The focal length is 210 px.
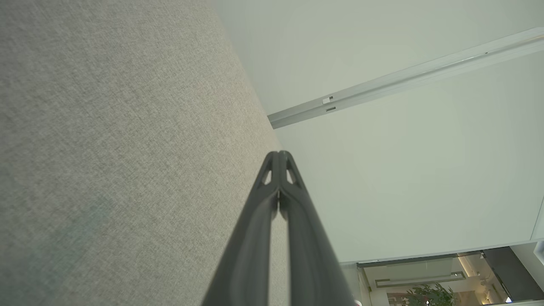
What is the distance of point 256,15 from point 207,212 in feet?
1.959

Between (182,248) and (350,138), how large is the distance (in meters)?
0.720

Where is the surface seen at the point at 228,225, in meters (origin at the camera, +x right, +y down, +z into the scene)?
(-0.046, 0.081, 0.216)

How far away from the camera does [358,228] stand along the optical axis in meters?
1.060

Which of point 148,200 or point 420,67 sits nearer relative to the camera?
point 148,200

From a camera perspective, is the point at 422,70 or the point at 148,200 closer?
the point at 148,200

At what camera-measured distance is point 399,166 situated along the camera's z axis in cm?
80.6

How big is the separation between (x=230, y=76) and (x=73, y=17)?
19.5 cm

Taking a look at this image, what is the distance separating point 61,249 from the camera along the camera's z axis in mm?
100

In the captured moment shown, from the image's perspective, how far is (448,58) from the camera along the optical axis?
22.50 inches

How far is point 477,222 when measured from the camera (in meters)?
0.906

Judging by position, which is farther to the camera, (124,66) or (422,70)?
(422,70)

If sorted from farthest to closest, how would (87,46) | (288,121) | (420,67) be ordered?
(288,121)
(420,67)
(87,46)

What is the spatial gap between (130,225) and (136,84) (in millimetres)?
104

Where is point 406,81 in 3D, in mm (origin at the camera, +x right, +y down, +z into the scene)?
(410, -203, 628)

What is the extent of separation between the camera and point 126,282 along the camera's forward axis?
0.406ft

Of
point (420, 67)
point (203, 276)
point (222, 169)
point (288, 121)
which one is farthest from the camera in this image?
point (288, 121)

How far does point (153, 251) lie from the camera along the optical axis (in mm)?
142

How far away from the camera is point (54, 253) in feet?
0.319

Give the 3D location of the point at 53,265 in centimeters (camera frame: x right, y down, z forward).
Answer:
(-10.8, 5.8, 9.6)

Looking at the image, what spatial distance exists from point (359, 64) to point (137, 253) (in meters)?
0.681

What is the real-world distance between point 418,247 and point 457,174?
1.611 feet

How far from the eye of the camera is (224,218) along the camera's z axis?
0.215 metres
